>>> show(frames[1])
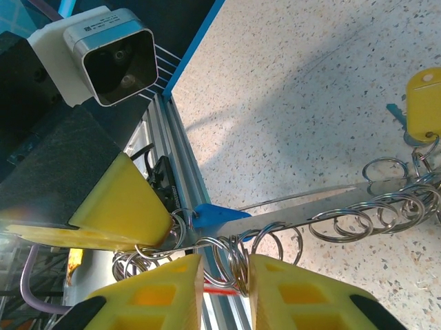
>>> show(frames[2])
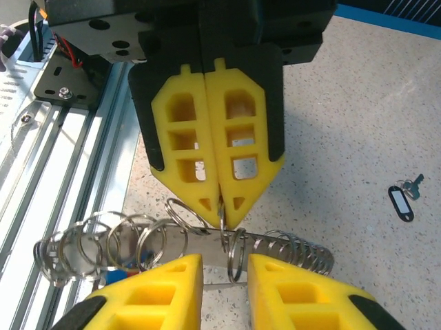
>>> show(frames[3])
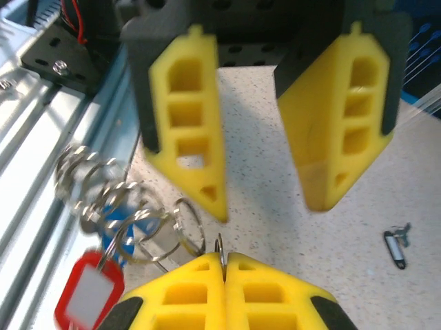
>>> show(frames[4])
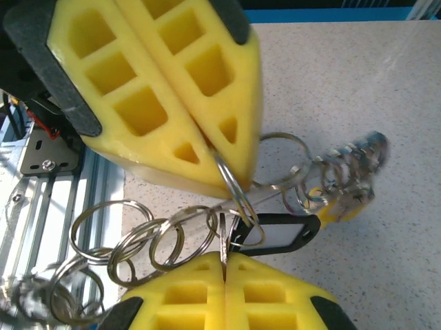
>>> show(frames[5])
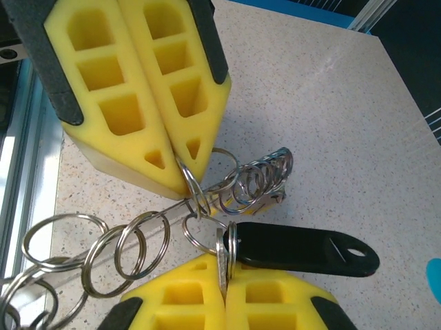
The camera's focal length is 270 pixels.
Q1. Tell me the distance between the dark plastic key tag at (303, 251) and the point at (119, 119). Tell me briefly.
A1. 6.8 centimetres or so.

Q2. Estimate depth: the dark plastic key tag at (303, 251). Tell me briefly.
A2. It's roughly 8.3 centimetres from the lens.

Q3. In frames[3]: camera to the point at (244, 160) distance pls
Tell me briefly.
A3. I'd say 31.6 centimetres.

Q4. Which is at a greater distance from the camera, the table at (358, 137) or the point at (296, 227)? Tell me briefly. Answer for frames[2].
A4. The table at (358, 137) is deeper.

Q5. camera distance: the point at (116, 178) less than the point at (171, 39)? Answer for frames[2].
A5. No

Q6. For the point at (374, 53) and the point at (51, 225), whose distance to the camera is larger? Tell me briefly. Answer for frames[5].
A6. The farther one is the point at (374, 53).

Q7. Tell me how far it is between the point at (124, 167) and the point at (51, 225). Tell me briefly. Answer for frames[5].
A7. The distance is about 24.9 centimetres.

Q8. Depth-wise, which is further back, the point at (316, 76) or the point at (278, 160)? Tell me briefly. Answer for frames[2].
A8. The point at (316, 76) is more distant.

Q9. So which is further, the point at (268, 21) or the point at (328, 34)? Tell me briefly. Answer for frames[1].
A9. The farther one is the point at (268, 21).

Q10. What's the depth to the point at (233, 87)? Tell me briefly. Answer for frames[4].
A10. 6.9 centimetres or so.

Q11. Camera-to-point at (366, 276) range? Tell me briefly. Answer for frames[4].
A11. The point at (366, 276) sits about 29.3 centimetres away.

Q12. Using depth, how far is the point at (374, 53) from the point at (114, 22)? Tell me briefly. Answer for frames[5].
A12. ~75.5 centimetres

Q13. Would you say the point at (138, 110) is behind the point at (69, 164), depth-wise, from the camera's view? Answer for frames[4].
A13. No

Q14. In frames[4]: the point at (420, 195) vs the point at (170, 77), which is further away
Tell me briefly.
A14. That would be the point at (420, 195).

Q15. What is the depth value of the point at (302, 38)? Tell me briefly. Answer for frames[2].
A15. 11.9 centimetres from the camera.

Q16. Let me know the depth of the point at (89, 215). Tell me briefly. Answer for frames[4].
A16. 31.6 centimetres.

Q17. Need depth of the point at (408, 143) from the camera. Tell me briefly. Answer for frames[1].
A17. 16.5 centimetres, roughly.

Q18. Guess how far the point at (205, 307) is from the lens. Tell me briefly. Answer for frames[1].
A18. The depth is 27.0 centimetres.

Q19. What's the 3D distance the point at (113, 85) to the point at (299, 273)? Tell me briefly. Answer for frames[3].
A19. About 27.7 centimetres, straight-line.

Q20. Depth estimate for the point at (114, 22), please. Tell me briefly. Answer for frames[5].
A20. Approximately 7.3 centimetres.

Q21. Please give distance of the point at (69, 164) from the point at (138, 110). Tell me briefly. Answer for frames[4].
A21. 32.1 centimetres or so.

